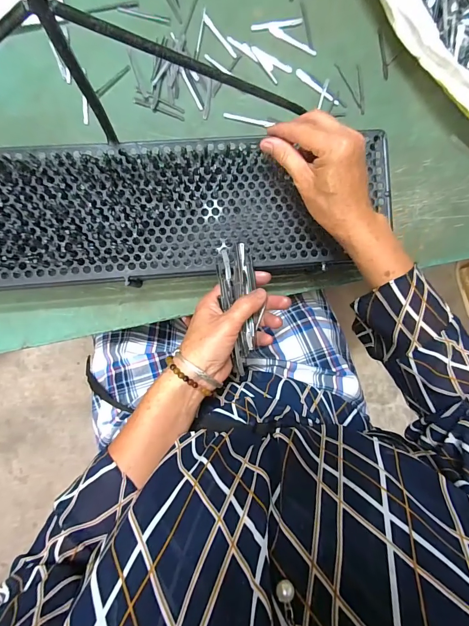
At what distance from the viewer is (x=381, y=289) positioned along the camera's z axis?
306mm

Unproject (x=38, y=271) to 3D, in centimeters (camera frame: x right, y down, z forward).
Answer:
(-20.4, -4.4, 34.5)

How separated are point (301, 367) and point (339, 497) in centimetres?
22.0

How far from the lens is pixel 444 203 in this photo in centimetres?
44.1

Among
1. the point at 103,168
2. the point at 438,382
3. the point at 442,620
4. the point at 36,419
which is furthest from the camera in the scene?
the point at 36,419

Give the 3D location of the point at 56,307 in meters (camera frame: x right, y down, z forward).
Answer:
(-0.221, -0.007, 0.410)

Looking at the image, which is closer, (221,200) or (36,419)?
(221,200)

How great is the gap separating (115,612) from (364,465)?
189mm

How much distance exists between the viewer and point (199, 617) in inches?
6.93

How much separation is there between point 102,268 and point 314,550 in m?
0.31

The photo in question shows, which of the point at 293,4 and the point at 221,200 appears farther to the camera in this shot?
the point at 293,4

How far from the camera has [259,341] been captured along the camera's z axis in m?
0.35

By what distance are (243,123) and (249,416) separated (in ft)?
1.21

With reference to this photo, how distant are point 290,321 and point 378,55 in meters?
0.38

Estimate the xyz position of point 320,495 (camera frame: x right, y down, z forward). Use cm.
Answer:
(6.2, 13.1, 23.6)

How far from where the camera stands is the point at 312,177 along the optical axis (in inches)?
11.65

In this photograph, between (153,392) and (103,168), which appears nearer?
(153,392)

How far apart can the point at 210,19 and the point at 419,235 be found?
0.40 metres

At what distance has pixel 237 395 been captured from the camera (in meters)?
0.39

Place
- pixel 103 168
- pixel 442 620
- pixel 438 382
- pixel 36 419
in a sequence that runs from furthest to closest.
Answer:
pixel 36 419 > pixel 103 168 > pixel 438 382 > pixel 442 620

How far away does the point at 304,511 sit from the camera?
223mm

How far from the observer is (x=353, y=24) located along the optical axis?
0.43 m

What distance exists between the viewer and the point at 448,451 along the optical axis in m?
0.28
